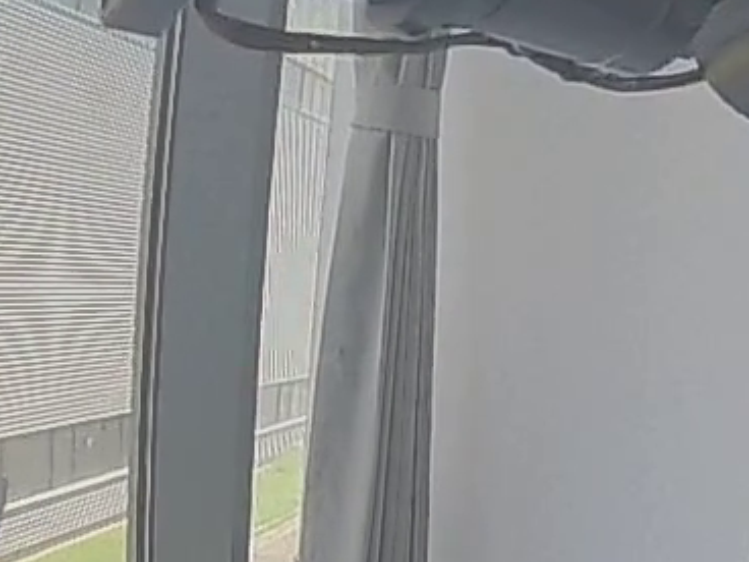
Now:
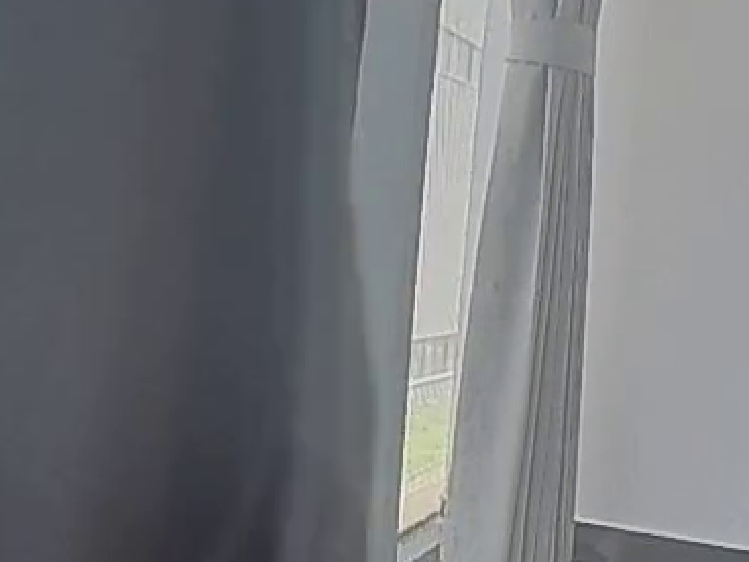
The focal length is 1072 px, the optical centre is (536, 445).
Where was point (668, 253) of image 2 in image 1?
[514, 314]
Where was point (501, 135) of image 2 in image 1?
[344, 203]
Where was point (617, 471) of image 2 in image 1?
[469, 530]
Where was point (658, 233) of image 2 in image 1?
[503, 294]
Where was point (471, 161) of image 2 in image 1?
[315, 229]
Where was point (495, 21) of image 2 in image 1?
[337, 89]
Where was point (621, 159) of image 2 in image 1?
[466, 222]
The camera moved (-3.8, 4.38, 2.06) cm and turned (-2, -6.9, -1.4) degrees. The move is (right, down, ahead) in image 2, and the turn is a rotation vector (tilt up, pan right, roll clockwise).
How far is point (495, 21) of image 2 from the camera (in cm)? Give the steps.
Match in image 1: (337, 89)
Lens distortion: too large to triangulate
Depth by eye ≈ 167.8 cm
